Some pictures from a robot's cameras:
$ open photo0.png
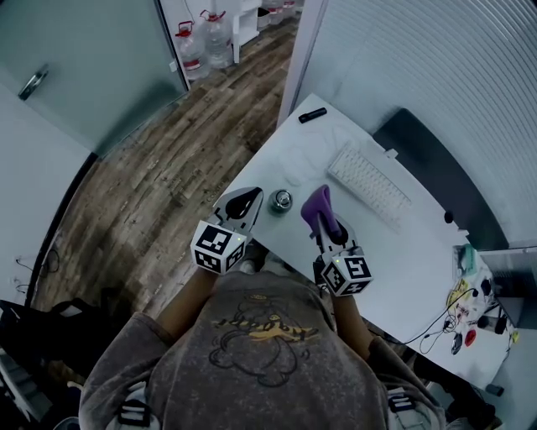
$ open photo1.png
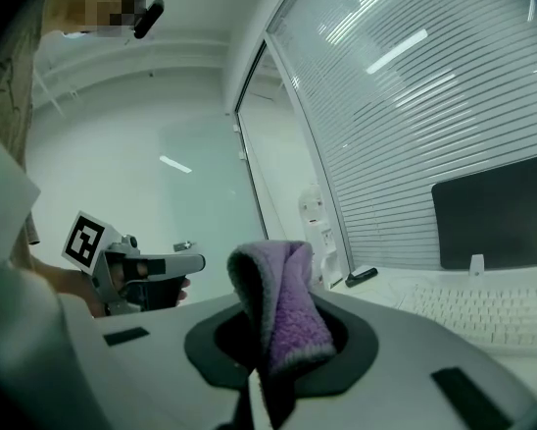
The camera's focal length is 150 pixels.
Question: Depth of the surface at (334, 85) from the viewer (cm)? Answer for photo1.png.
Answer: ~46.8 cm.

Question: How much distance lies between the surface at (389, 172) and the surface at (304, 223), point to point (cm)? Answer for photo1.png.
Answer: ~167.9 cm.

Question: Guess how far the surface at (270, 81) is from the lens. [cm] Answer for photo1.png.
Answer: ~230.4 cm.

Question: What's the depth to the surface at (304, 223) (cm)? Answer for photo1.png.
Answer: ~204.4 cm.

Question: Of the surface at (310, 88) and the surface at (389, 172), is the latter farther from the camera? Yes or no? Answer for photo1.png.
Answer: No.

